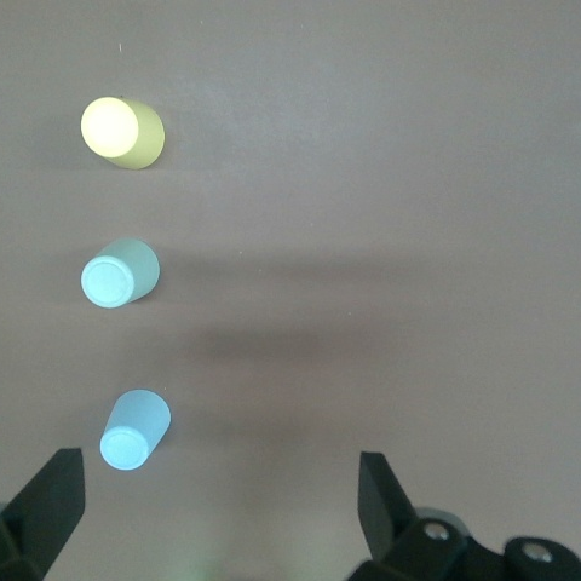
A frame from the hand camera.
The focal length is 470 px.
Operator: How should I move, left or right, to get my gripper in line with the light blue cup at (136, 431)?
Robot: Left
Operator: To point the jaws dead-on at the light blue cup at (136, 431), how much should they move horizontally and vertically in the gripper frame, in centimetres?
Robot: 12 cm to the left and 14 cm down
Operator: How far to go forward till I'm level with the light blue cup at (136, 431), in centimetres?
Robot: ~35 cm
